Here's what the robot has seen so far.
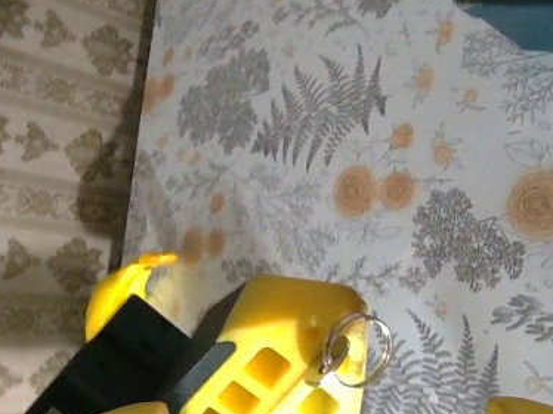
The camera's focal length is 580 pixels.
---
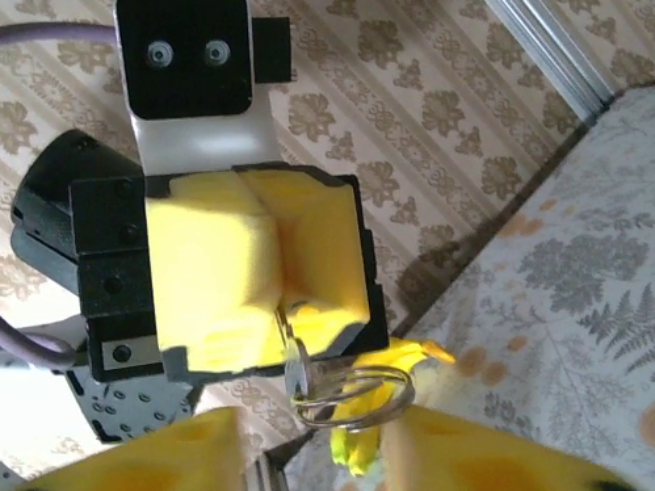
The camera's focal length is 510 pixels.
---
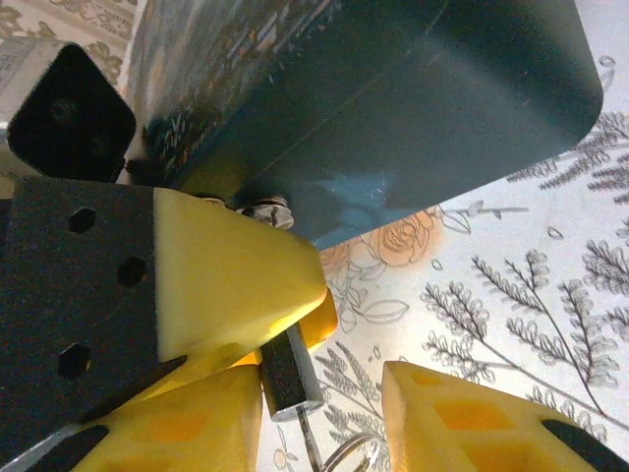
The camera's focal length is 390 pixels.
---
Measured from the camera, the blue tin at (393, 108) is 7.7cm away.
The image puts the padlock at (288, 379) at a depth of 8.5cm.
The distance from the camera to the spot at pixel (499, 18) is 6.4cm.
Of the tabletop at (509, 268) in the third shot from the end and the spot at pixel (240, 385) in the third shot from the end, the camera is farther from the tabletop at (509, 268) in the third shot from the end.
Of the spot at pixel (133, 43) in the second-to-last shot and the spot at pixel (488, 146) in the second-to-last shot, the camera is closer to the spot at pixel (133, 43) in the second-to-last shot.
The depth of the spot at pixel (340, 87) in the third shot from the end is 46.9cm.
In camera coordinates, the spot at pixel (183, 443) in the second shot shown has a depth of 7.6cm.
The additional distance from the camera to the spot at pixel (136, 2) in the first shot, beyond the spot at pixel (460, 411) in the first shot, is 46.0cm.
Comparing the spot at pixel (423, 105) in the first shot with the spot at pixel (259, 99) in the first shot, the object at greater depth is the spot at pixel (259, 99) in the first shot.
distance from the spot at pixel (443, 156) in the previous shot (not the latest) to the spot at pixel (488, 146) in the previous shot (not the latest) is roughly 7.5cm
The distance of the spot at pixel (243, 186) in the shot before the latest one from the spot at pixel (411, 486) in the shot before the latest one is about 8.4cm.
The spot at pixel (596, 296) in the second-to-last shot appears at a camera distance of 49.6cm.
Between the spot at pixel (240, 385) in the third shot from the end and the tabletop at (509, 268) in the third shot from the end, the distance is 23.1cm.
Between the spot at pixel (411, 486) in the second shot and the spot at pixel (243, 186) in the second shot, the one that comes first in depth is the spot at pixel (411, 486) in the second shot.
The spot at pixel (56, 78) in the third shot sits 11.4cm from the camera.
